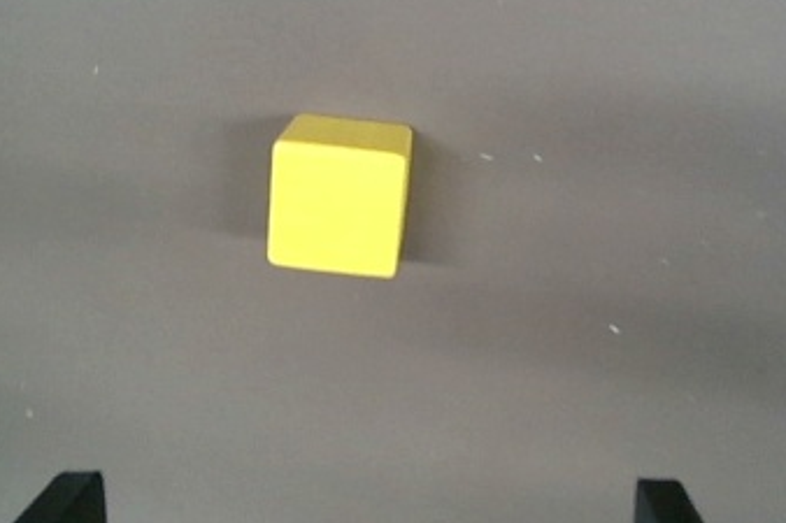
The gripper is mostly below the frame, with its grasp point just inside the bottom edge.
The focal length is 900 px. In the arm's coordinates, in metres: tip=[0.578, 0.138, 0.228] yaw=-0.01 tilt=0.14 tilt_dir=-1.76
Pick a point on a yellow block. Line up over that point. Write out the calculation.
Yellow block: pixel (343, 170)
Spot straight below the gripper: (420, 178)
Offset right in the picture ≈ -0.027 m
Offset up in the picture ≈ 0.017 m
Picture right, in the arm's axes = (cos(yaw), sin(yaw)) = (cos(-0.01), sin(-0.01)) = (1.000, -0.010)
Picture up, in the arm's axes = (-sin(yaw), cos(yaw)) = (0.010, 1.000)
Move = offset right * picture right + offset up * picture up = -0.027 * (1.000, -0.010) + 0.017 * (0.010, 1.000) = (-0.027, 0.017) m
Goal = tip + move = (0.578, 0.138) + (-0.027, 0.017) = (0.551, 0.155) m
Distance to move = sqrt((-0.027)^2 + 0.017^2) = 0.032 m
Lined up before the move (within 0.02 m)? 0.032 >= 0.02, so no
